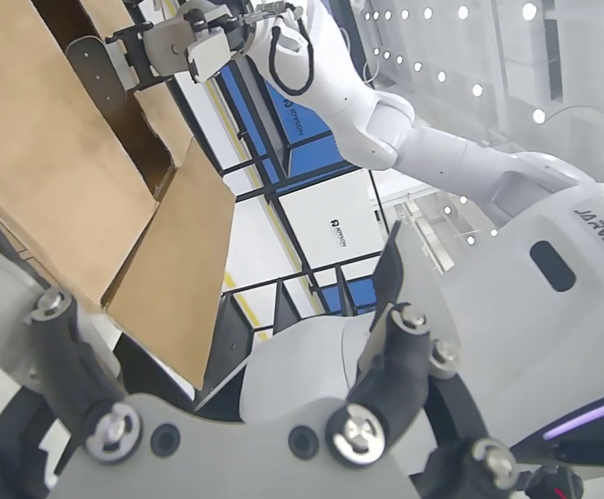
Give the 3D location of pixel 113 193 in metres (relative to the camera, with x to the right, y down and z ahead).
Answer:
(-0.149, -0.044, 0.233)

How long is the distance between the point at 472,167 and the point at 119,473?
540 mm

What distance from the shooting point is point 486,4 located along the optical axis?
4339mm

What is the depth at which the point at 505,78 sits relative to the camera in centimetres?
484.2

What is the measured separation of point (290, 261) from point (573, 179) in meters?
3.283

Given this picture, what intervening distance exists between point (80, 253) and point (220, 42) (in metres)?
0.169

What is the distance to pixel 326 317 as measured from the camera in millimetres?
587

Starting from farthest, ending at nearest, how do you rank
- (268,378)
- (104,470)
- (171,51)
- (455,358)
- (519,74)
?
(519,74) > (268,378) > (171,51) > (455,358) > (104,470)

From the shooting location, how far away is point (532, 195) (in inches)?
18.44

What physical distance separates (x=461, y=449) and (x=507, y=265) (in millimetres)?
394

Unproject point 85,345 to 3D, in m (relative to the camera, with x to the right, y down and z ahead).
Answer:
(-0.047, 0.022, 0.066)

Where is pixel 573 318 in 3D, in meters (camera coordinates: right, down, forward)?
(0.242, 0.061, 0.332)

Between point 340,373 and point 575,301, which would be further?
point 340,373

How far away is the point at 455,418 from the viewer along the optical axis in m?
0.079

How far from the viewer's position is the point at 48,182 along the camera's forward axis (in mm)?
174

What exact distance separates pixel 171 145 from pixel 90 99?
0.394ft

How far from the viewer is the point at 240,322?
6.654ft

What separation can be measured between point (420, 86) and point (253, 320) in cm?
552.5

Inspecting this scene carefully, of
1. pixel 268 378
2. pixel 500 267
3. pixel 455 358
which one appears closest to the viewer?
pixel 455 358

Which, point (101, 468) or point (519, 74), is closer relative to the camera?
point (101, 468)

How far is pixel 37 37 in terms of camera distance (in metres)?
0.179

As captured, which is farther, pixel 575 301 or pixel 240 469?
pixel 575 301

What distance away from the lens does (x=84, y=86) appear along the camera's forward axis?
21.8cm
